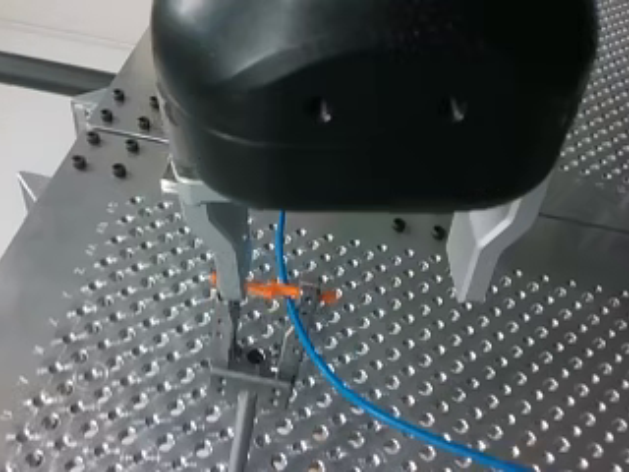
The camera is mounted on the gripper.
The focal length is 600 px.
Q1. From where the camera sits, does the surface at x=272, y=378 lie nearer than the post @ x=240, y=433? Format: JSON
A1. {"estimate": true}

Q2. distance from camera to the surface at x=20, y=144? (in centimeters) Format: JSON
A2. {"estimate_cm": 145.0}

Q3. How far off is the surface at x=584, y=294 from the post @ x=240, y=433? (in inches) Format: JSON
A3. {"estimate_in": 11.6}

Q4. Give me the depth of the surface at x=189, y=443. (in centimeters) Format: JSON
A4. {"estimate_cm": 31.0}

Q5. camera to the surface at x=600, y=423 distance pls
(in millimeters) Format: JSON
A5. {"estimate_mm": 358}

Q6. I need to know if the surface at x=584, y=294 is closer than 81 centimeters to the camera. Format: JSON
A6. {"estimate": true}

